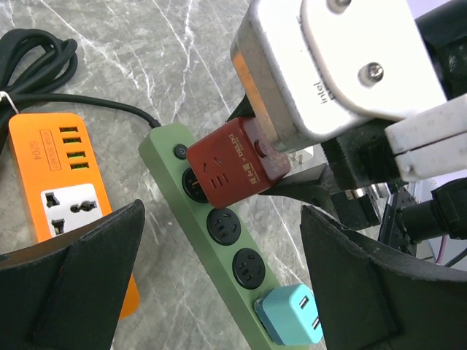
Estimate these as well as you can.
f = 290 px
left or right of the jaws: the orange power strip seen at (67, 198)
left
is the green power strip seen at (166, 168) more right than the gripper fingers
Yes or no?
no
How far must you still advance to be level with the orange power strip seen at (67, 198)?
3.1 centimeters
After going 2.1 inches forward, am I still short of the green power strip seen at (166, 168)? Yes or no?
yes
